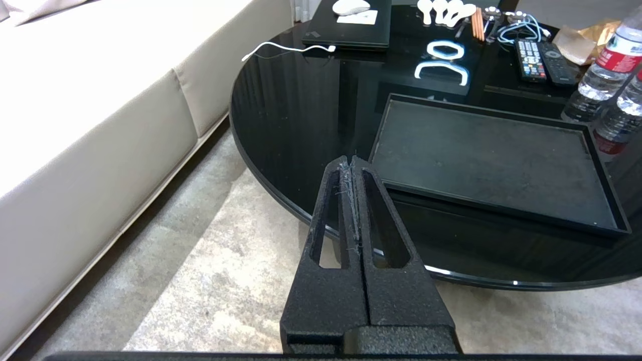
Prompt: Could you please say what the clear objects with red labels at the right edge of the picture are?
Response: Plastic water bottles

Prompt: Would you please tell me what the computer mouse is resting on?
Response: The mouse is on a dark, flat object that looks like a closed laptop.

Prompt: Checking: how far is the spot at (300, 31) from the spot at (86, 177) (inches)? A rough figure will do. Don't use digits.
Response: Twenty-six inches.

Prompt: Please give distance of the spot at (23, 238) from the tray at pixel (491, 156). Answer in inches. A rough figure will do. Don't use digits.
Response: Thirty-four inches.

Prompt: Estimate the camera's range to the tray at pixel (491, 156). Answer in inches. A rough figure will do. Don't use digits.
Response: Twenty-one inches.

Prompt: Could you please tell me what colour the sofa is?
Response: Cream or off-white

